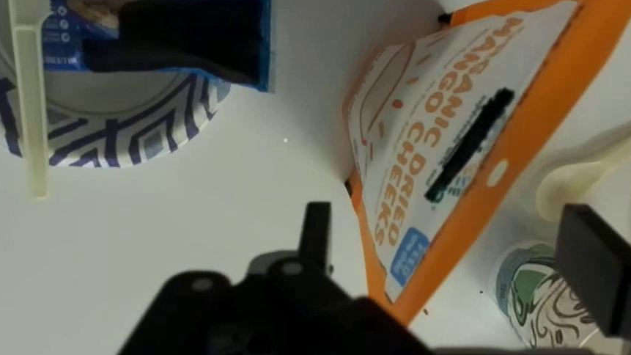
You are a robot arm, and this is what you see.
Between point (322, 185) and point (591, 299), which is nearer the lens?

Point (591, 299)

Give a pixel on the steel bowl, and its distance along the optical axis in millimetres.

Steel bowl not visible

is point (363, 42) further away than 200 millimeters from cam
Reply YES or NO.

YES

